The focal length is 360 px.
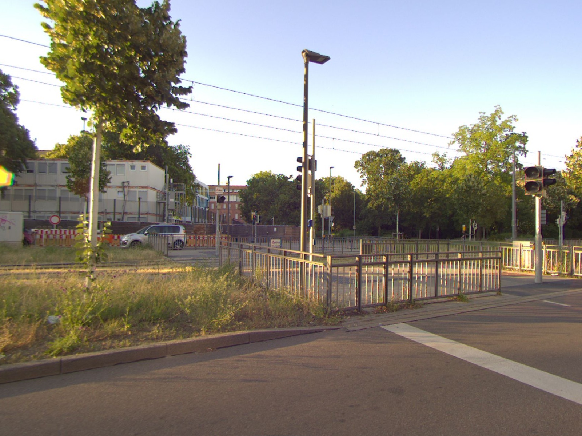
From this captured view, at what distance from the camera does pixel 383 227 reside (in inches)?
2485

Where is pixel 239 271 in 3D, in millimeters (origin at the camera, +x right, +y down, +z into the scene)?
(-1273, 1263, 8667)

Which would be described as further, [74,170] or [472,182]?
[472,182]

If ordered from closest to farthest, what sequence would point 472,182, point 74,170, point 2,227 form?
point 74,170, point 2,227, point 472,182

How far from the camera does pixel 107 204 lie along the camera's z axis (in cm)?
3875

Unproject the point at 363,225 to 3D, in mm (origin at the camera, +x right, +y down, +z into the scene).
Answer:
(12588, 1185, 63162)

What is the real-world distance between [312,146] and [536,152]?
618 cm

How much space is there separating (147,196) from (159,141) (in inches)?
1403

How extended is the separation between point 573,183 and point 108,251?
21.9 metres

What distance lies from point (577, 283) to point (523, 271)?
252 centimetres

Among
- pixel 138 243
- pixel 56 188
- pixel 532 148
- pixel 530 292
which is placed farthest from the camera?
pixel 56 188

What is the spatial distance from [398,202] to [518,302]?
21185 mm

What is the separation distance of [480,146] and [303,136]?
204 feet

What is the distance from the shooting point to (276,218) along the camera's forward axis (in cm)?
5230

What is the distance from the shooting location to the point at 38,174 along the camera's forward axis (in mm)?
38243

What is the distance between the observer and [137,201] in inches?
1535

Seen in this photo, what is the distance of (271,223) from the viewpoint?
45.2 meters

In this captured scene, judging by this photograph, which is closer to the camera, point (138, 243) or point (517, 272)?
point (517, 272)

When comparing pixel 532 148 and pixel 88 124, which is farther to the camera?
pixel 532 148

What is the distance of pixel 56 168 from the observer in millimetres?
38382

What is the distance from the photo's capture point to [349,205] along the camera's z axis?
75993mm

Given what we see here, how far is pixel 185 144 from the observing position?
2565 inches

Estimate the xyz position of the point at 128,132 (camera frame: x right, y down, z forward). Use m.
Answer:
(-2.78, -1.40, 6.04)
